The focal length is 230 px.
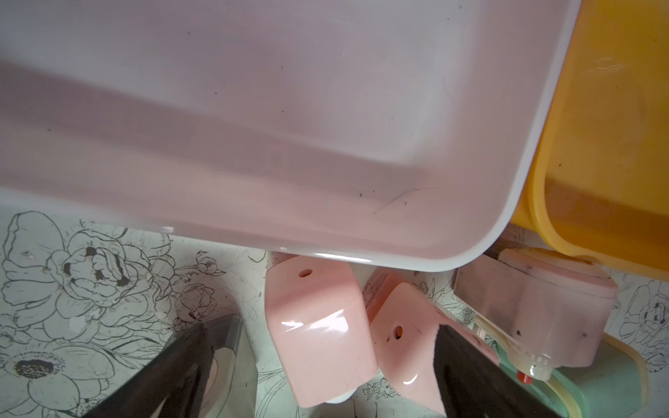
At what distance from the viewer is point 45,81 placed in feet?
0.468

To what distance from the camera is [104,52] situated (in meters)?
0.146

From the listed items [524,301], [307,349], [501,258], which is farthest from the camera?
[501,258]

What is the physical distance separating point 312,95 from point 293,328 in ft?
0.475

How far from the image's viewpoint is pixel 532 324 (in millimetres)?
152

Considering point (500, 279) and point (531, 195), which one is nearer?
point (531, 195)

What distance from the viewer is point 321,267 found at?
0.134m

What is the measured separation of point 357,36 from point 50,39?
19.3cm

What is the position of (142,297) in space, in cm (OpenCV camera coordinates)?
(-13.6, 6.6, 17.6)

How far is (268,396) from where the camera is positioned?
209mm

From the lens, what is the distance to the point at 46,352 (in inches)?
6.68

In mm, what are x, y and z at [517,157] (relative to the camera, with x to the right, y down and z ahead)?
(109, -25, 131)

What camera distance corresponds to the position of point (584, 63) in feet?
0.677

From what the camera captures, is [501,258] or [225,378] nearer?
[225,378]

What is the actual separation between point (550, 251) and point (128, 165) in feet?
0.988

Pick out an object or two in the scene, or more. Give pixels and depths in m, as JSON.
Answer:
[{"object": "bench", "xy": [91, 271], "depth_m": 0.167}]

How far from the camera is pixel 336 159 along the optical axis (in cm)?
18.4

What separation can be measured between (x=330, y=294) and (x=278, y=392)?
15.0 centimetres
